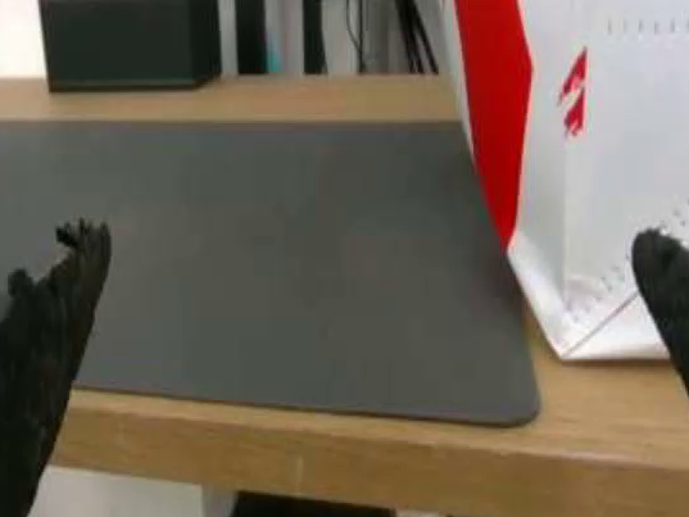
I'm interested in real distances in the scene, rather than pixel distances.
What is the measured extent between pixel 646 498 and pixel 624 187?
0.079m

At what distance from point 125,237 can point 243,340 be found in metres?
0.134

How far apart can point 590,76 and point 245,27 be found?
0.860 m

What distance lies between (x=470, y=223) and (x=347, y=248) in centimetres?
7.4

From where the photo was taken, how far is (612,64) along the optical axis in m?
0.216

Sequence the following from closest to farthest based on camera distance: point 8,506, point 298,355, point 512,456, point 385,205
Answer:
point 8,506
point 512,456
point 298,355
point 385,205

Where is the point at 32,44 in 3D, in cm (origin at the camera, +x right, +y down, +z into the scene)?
(-47.4, -24.4, 92.3)

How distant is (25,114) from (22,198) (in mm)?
303

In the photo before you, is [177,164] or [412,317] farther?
[177,164]

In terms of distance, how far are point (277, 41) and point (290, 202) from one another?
0.994 metres

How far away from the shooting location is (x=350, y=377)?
232 millimetres

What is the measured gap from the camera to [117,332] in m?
0.266

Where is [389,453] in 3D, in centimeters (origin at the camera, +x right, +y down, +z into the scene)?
(1.4, 4.8, 20.7)

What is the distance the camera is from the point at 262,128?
0.580m

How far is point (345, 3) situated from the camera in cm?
203.1

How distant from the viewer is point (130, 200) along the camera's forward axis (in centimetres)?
41.3

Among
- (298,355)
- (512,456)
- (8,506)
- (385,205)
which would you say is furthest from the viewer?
(385,205)

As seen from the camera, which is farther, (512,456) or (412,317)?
(412,317)

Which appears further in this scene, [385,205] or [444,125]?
[444,125]

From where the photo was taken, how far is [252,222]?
14.61 inches

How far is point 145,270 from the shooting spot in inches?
12.54

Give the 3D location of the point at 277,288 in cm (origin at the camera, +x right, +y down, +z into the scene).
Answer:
(-3.2, 1.0, 29.7)

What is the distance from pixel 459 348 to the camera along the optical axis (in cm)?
24.5
